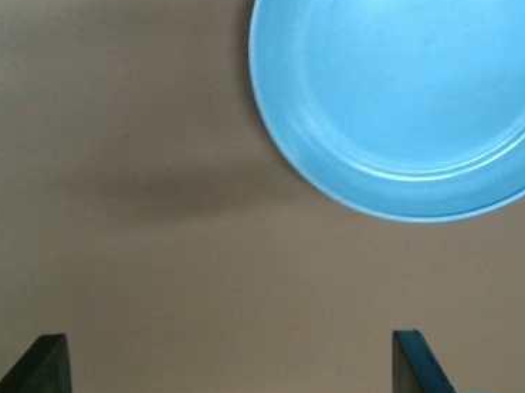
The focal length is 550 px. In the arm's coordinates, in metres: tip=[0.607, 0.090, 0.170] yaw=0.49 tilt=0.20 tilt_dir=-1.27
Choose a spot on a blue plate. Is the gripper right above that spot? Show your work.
Blue plate: at (443, 30)
Where the gripper would land: (258, 150)
Offset right in the image ~ 0.103 m
Offset up in the image ~ 0.071 m
Image right, in the arm's axes = (cos(yaw), sin(yaw)) = (cos(0.49), sin(0.49)) = (0.882, 0.471)
Image up, in the arm's axes = (-sin(yaw), cos(yaw)) = (-0.471, 0.882)
Move = offset right * image right + offset up * image up = 0.103 * (0.882, 0.471) + 0.071 * (-0.471, 0.882) = (0.057, 0.111) m
Goal = tip + move = (0.607, 0.090) + (0.057, 0.111) = (0.664, 0.201) m
Length of the move = sqrt(0.057**2 + 0.111**2) = 0.125 m
Lined up (within 0.02 m)? 0.125 >= 0.02, so no
